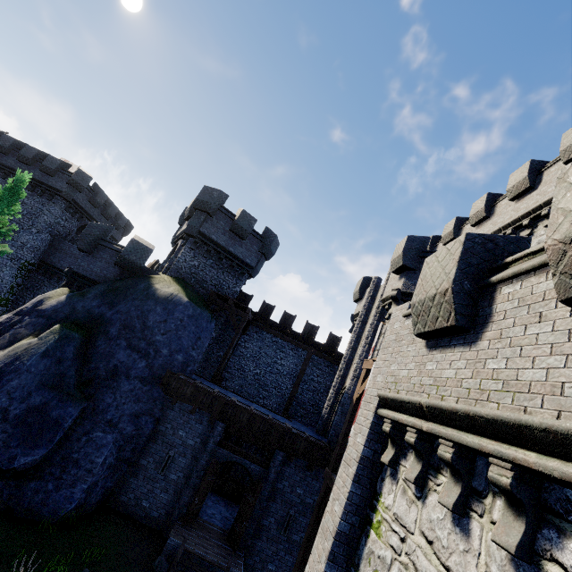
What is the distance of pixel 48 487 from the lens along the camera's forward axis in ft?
33.8

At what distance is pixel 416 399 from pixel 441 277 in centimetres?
228

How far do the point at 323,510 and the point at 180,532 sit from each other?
598cm

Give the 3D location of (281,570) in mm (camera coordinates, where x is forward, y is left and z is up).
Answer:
(12148, 171, -12091)

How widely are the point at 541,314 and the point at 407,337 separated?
3331 millimetres

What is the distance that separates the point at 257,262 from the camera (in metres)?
21.6

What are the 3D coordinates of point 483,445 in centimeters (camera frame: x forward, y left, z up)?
(361, -248, -201)

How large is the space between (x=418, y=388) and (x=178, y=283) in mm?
15448

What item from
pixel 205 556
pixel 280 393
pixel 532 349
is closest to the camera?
pixel 532 349

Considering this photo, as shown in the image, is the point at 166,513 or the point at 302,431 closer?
the point at 166,513

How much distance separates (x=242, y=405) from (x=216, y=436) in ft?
5.68

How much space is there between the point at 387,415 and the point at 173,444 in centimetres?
1097

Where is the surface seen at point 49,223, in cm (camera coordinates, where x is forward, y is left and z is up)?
(2734, 2260, 594)

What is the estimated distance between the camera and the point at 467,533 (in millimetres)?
3764

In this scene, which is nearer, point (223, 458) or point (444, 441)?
point (444, 441)

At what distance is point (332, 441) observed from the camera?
14.6 m

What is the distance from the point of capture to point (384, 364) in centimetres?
735

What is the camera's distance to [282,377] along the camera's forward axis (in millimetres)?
21062

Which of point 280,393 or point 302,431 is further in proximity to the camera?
point 280,393

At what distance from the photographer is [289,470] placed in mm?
13234

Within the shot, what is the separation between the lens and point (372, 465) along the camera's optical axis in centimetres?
639

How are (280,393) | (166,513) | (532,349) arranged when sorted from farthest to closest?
(280,393) → (166,513) → (532,349)

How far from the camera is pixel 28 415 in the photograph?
10.5m
